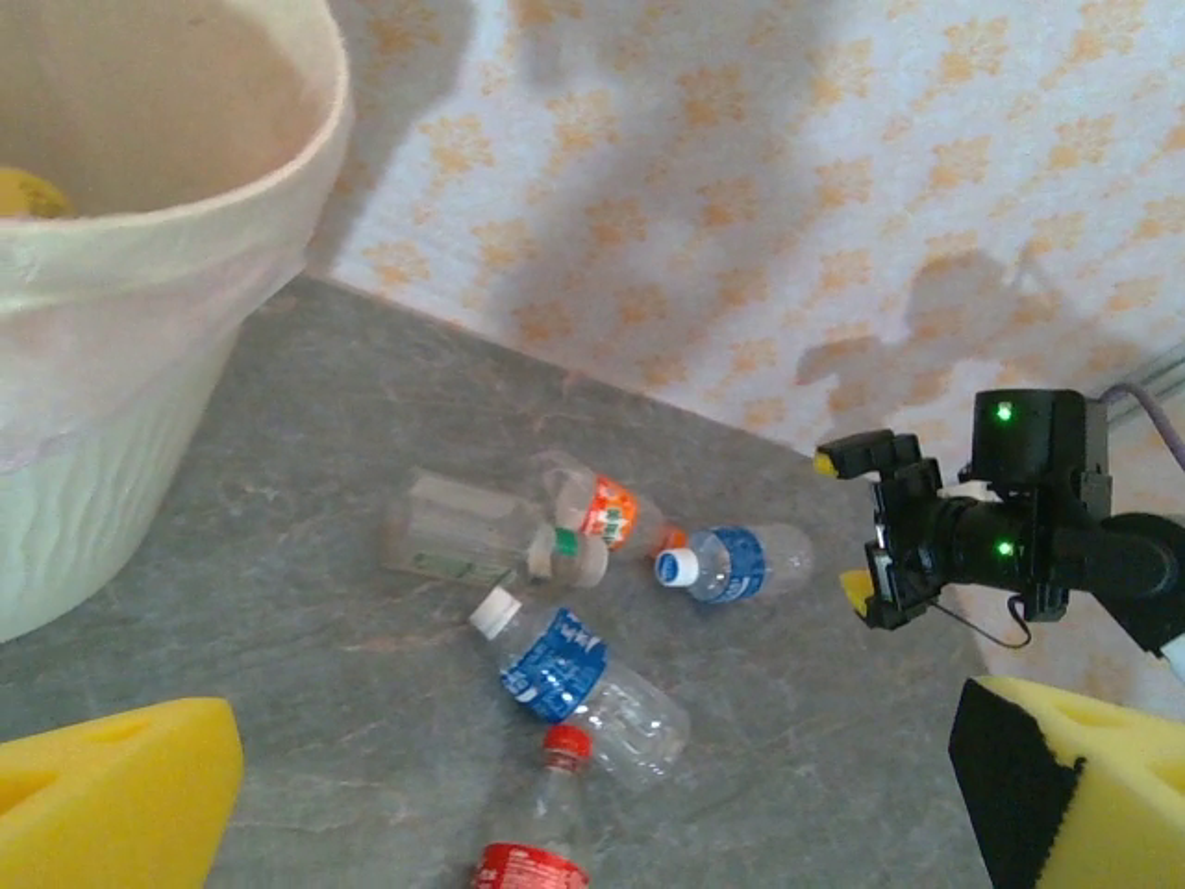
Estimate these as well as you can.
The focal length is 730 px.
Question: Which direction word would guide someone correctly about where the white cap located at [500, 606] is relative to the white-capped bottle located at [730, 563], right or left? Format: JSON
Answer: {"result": "left"}

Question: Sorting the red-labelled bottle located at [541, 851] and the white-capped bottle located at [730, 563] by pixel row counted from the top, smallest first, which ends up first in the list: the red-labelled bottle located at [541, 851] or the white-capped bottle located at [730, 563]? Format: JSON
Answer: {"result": "the white-capped bottle"}

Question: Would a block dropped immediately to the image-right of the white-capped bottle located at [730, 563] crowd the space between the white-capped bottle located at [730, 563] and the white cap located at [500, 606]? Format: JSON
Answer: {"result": "no"}

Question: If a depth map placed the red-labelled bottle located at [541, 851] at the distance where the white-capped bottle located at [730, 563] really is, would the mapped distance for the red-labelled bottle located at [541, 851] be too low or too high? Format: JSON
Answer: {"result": "too high"}

